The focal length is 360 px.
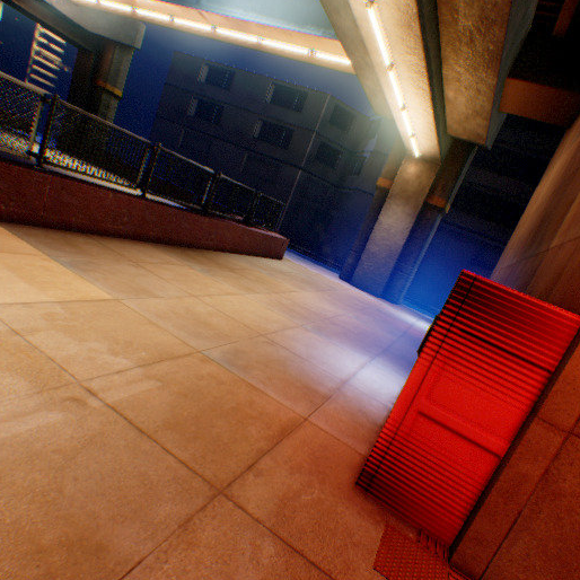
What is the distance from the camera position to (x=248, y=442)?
121 inches

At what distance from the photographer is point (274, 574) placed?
2.03 meters

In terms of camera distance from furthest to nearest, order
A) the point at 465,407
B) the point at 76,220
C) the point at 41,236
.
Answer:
the point at 76,220 → the point at 41,236 → the point at 465,407

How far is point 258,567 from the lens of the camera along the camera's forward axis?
2.04 metres

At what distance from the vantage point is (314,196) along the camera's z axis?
102ft

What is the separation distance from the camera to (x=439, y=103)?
35.1 feet

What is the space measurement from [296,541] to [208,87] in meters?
37.8

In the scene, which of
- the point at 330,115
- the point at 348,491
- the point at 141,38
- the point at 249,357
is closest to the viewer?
the point at 348,491

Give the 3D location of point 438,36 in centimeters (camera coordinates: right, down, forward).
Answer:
(338, -572, 819)

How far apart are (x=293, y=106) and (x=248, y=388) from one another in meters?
30.7

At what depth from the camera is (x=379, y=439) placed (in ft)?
9.65

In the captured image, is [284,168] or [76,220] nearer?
[76,220]

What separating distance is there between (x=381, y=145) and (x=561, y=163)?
2035 centimetres

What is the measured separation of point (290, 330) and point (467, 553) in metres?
4.44

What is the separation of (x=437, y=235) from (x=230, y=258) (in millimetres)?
19287

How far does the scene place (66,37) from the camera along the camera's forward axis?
22226 millimetres

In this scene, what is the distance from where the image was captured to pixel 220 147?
33175 mm

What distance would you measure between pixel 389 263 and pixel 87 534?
15.1m

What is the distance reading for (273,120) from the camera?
3086cm

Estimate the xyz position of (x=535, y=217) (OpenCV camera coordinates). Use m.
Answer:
(5.57, -1.64, 7.91)

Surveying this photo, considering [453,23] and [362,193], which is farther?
[362,193]

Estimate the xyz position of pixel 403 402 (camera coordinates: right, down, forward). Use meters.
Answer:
(0.93, 0.92, 2.86)

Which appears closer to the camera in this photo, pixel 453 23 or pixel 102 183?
pixel 453 23
